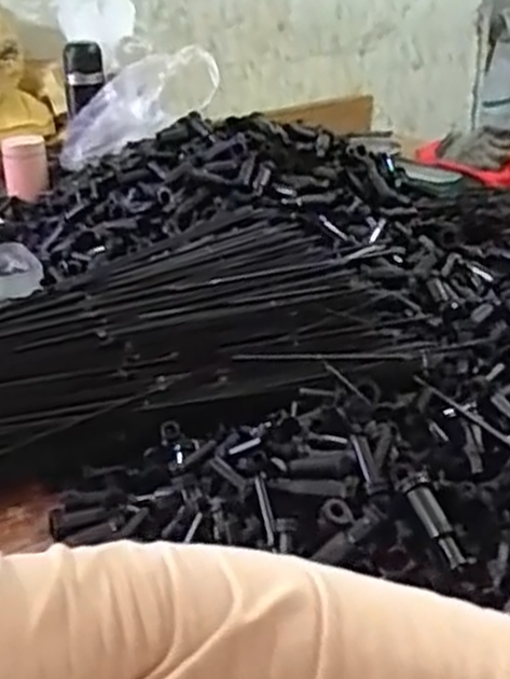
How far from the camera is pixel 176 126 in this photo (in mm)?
1156

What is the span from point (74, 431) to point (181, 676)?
38.6 cm

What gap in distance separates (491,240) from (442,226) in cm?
6.6

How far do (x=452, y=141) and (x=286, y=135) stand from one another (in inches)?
18.21

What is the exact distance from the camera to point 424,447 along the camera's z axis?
62.5cm

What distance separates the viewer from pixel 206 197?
3.305ft

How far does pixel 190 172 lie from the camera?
3.355 feet

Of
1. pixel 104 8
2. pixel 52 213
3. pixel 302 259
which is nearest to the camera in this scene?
pixel 302 259

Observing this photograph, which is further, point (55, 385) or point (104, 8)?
point (104, 8)

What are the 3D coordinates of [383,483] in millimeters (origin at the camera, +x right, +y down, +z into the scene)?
(81, 91, 552)

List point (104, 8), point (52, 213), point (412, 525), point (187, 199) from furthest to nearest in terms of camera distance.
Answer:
1. point (104, 8)
2. point (52, 213)
3. point (187, 199)
4. point (412, 525)

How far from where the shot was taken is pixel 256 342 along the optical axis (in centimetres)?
70.1

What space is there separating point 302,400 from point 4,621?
412 mm

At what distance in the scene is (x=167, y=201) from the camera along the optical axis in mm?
1008

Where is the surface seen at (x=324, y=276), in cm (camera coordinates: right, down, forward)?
(6.0, -5.5, 75.0)

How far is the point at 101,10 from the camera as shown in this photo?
6.954ft

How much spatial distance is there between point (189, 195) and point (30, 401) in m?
0.424

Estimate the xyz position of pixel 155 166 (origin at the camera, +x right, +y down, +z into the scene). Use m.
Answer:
(-0.127, -0.222, 1.106)

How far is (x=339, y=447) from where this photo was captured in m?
0.585

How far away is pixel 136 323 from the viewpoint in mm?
702

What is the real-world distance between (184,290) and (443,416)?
0.239m

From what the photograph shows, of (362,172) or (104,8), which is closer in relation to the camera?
(362,172)

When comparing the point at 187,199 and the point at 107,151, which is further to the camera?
the point at 107,151
